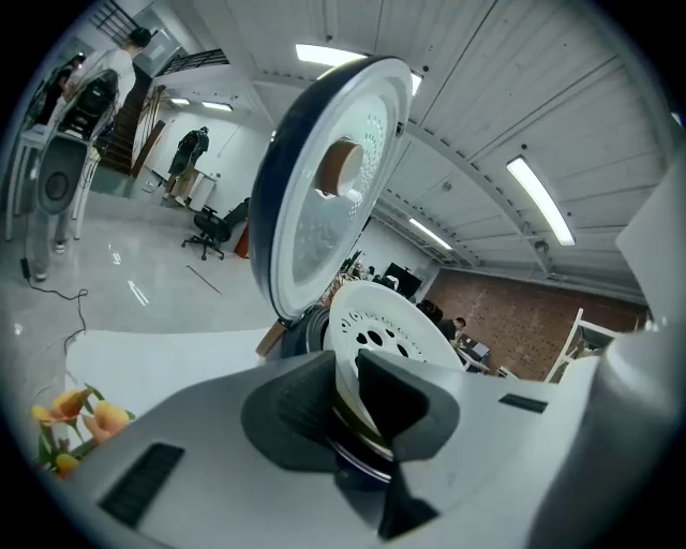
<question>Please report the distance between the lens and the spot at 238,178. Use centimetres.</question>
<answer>263</answer>
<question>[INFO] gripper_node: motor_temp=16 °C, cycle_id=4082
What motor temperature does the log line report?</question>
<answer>16 °C</answer>
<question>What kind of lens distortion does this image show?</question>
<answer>Strong fisheye distortion</answer>
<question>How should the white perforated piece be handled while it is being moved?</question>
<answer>Grip it firmly by its edge and move it slowly so it doesn't knock against the open lid.</answer>
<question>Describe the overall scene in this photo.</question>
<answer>A gripper's dark jaws are holding a white perforated piece close to a dark blue appliance with its lid open. Around it is a large, bright room with a shiny floor, a white ceiling, a brick wall and a staircase. A few people are in the background, and orange flowers are at the lower left.</answer>
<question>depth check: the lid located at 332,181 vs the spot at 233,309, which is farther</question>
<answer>spot at 233,309</answer>
